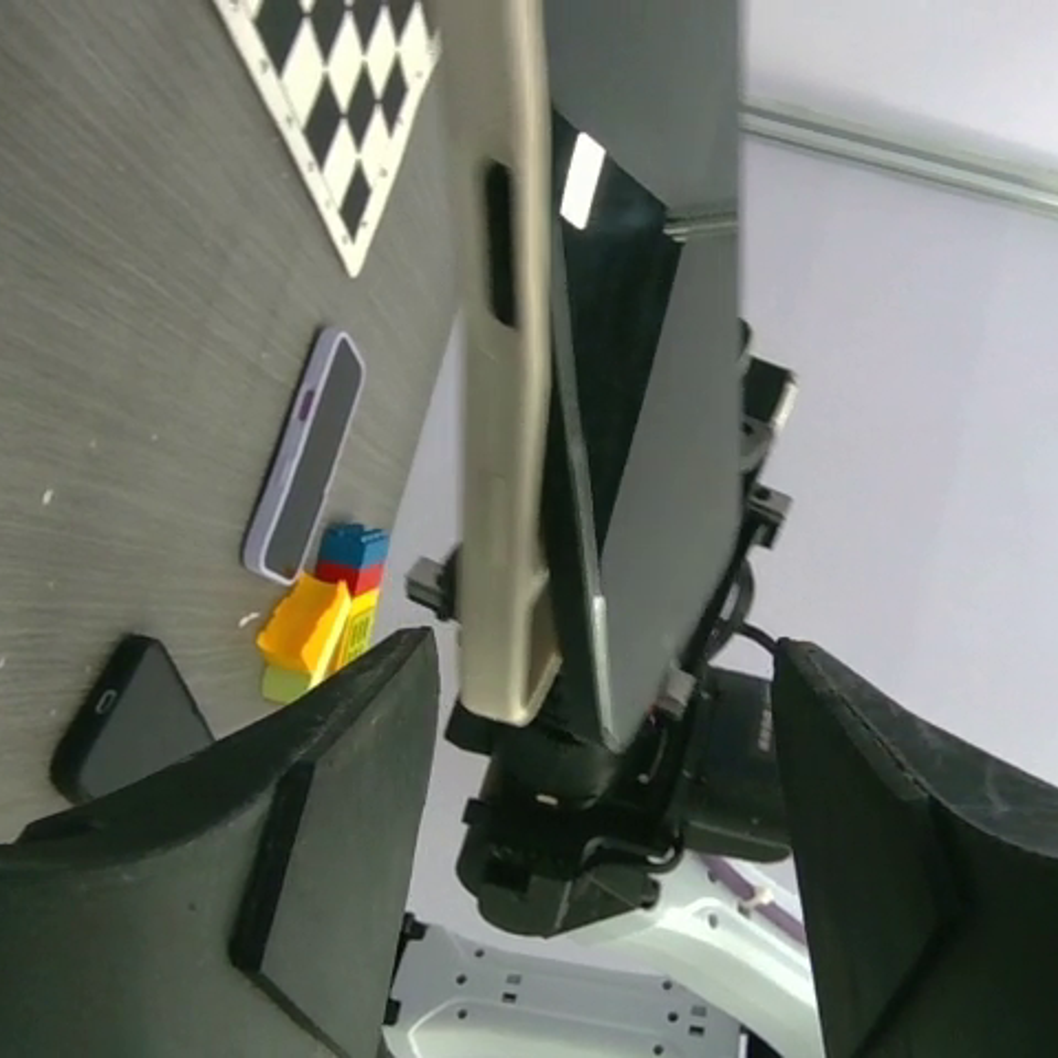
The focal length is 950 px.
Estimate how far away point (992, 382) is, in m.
0.928
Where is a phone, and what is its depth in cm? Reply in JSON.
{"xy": [322, 408], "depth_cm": 56.8}
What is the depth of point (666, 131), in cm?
13.3
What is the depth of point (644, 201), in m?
0.131
